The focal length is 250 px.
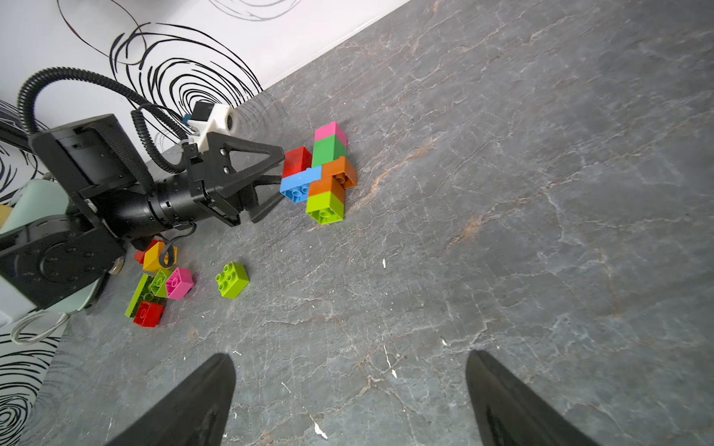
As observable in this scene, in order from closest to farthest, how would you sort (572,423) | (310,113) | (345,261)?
(572,423), (345,261), (310,113)

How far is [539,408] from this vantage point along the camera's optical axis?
0.065 meters

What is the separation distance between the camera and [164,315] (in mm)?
399

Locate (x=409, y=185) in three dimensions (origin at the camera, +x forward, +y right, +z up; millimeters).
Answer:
(269, 65, 37)

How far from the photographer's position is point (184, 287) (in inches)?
14.82

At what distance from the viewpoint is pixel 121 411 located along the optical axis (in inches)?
14.27

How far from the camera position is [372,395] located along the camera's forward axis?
212 millimetres

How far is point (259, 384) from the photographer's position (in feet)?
0.882

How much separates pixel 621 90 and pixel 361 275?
0.267m

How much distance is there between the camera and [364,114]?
34.3 cm

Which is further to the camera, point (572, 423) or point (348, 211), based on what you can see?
point (348, 211)

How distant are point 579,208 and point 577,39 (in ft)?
0.544

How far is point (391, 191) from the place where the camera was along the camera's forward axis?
0.909ft

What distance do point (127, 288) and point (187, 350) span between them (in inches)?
10.40

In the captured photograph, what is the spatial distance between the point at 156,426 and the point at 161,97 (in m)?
0.680

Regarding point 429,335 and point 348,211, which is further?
point 348,211

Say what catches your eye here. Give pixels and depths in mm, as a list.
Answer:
- red brick [296,161]: 326 mm
- lego build [321,174]: 295 mm

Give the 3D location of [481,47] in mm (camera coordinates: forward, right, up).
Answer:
(290, 153, 190)
